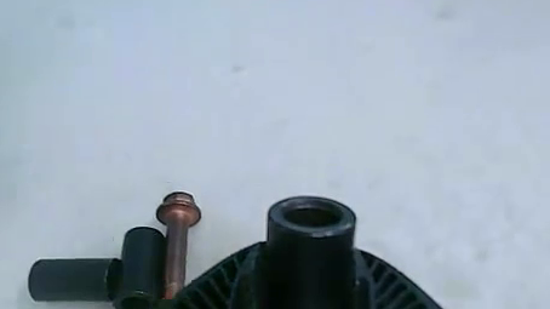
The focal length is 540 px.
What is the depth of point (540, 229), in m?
0.256
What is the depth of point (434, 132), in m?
0.302
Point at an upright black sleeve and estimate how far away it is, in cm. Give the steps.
Pixel: (310, 236)
Edges: (265, 286), (356, 288)
Span in the image = √((356 - 265)² + (288 - 286)²) = 91 px
True span ≈ 2.1 cm
Distance from the camera = focal length · true span / span in the image = 540 · 2.1 / 91 = 12.5 cm
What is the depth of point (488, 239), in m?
0.253
